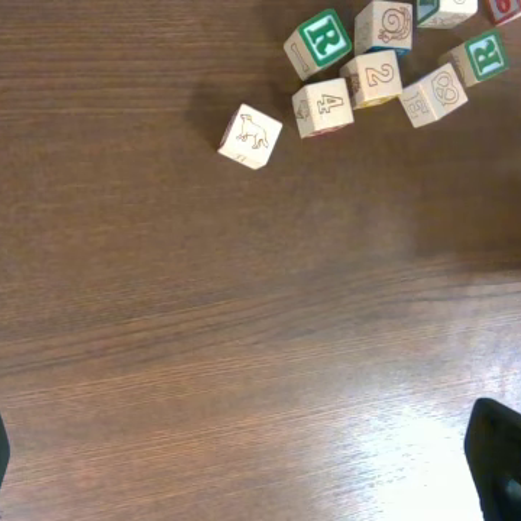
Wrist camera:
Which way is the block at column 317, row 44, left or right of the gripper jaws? right
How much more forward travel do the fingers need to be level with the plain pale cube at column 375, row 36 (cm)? 28.0
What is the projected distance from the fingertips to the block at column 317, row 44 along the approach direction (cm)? 26.9
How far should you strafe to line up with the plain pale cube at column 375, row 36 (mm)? right by 92
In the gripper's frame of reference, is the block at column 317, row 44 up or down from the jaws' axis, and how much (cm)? up by 6.5
